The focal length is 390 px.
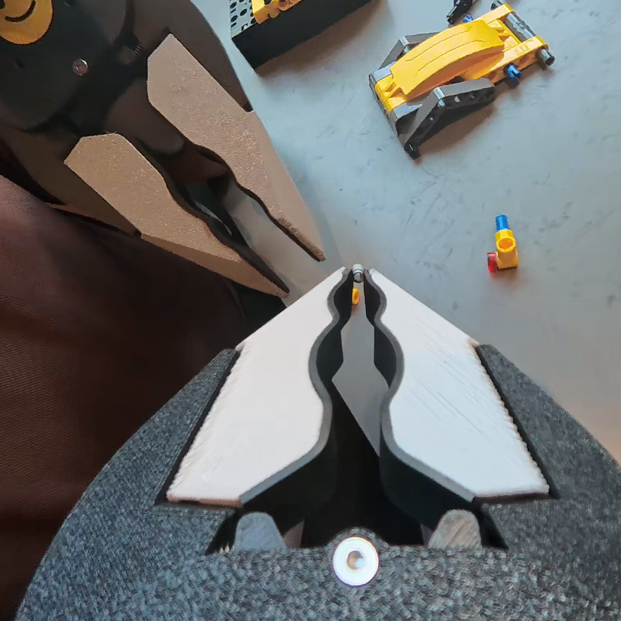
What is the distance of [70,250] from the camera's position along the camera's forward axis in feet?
0.853

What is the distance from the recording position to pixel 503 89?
182mm

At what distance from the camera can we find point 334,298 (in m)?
0.117

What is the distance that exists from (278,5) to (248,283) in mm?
195

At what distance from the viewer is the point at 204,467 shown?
7.1 cm

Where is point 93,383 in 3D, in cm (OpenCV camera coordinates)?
(-11.3, 3.9, 22.4)

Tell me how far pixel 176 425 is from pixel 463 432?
0.056 m

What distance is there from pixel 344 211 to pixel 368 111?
0.066 meters

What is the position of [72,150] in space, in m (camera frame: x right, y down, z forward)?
(-0.092, -0.064, 0.169)

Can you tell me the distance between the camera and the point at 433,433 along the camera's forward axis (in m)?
0.071

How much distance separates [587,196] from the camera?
146 millimetres

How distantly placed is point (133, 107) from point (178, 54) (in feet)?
0.113

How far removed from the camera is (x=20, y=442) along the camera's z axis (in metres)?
0.195

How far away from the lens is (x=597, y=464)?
6.3 centimetres
